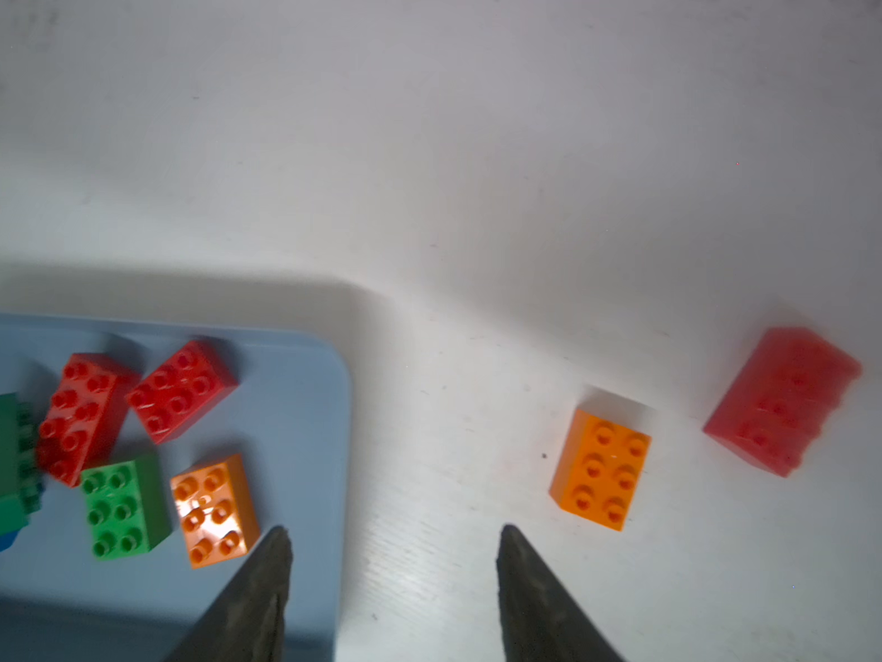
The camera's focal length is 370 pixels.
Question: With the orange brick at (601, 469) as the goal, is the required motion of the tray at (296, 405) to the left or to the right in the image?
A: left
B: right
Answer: B

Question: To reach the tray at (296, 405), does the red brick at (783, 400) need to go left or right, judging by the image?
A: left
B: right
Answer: A

